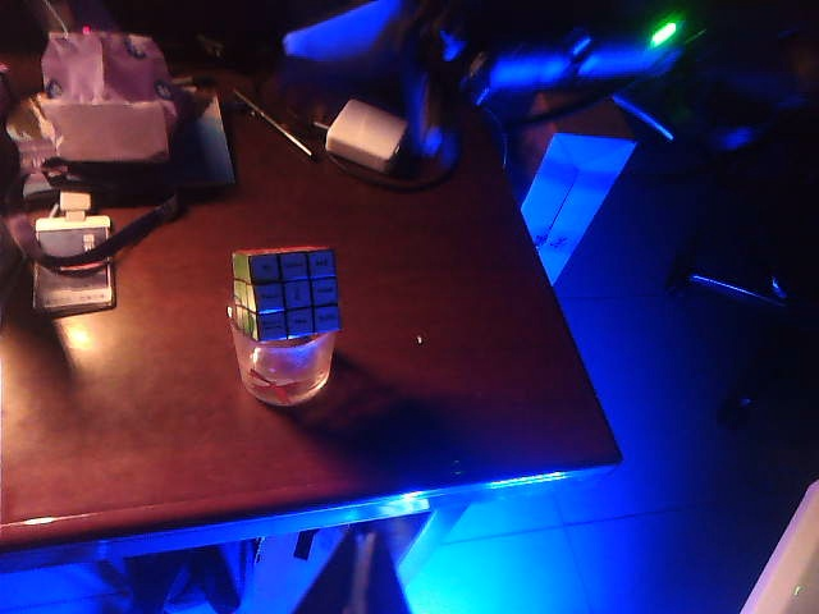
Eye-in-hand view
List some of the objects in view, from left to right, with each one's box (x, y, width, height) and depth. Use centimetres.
1. clear glass cup: [229, 320, 108, 87]; 44.1 cm
2. rubik's cube: [233, 247, 107, 93]; 39.0 cm
3. white box: [522, 133, 114, 151]; 78.5 cm

